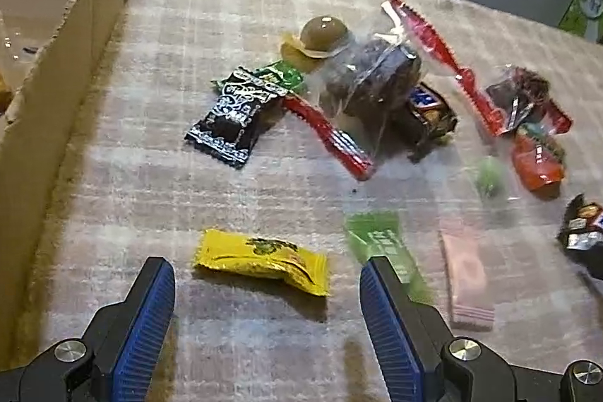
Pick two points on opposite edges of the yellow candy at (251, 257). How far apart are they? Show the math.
Real span ≈ 4.8 cm
Edge pixels: (197, 245), (328, 275)
Span in pixels = √((328 − 197)² + (275 − 245)²) = 134 px
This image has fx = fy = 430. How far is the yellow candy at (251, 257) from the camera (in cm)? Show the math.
Distance = focal length × real span ÷ span in pixels = 430 × 4.8 ÷ 134 = 15.4 cm
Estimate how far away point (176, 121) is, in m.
0.195
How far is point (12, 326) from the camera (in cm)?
11.2
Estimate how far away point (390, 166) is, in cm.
20.2
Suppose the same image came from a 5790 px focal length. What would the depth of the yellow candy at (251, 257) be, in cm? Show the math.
Distance = focal length × real span ÷ span in pixels = 5790 × 4.8 ÷ 134 = 207.4 cm
